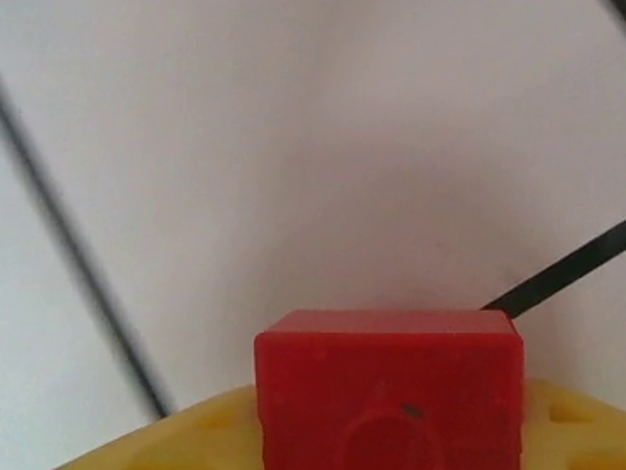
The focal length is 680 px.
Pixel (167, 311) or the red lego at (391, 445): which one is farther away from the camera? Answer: pixel (167, 311)
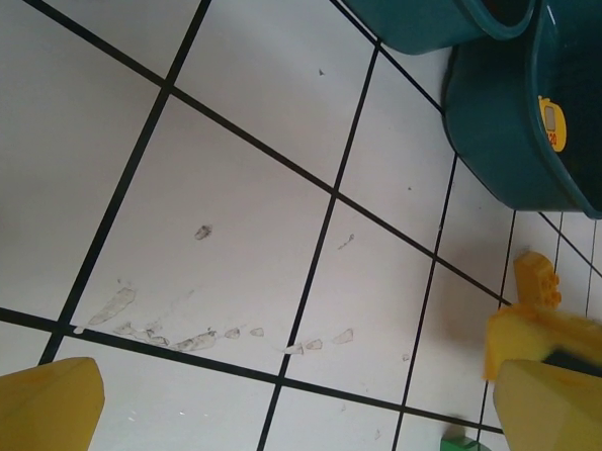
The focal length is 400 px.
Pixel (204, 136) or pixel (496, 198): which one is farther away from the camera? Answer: pixel (496, 198)
